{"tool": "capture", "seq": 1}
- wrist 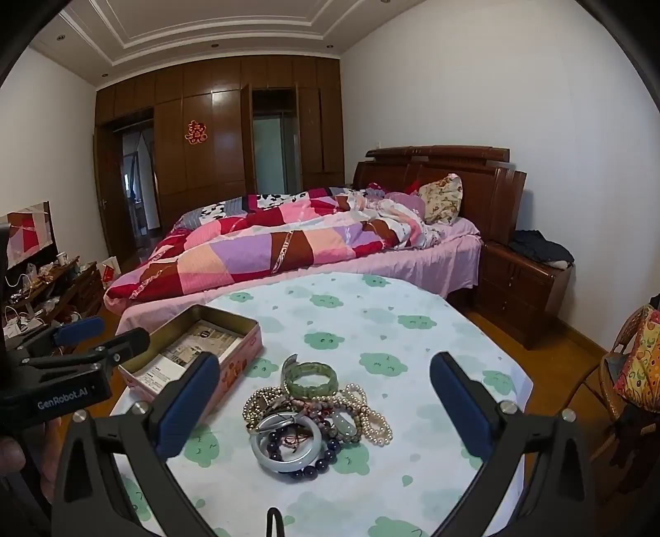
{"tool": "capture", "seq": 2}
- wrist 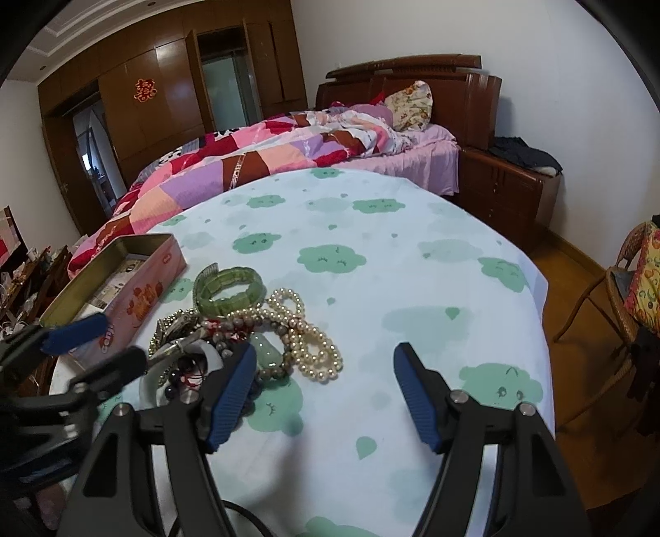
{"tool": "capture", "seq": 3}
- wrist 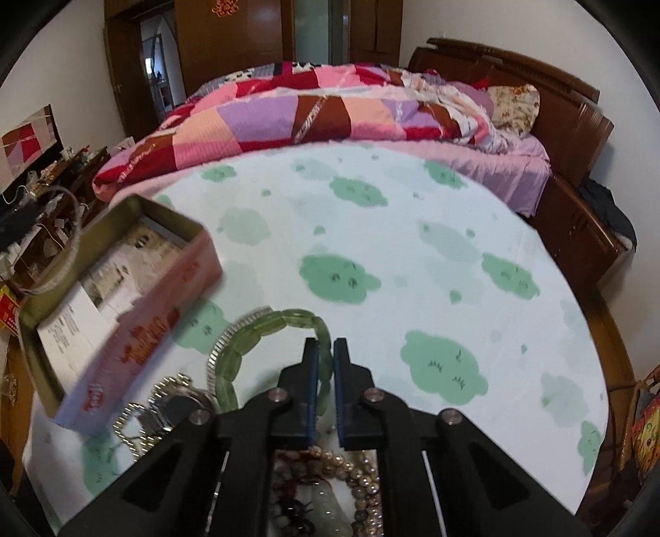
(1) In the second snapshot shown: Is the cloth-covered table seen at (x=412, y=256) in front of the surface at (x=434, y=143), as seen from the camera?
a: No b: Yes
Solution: b
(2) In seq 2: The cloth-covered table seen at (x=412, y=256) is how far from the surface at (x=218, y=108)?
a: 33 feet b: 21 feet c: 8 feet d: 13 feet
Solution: d
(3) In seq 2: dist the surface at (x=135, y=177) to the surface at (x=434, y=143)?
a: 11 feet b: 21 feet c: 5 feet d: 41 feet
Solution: a
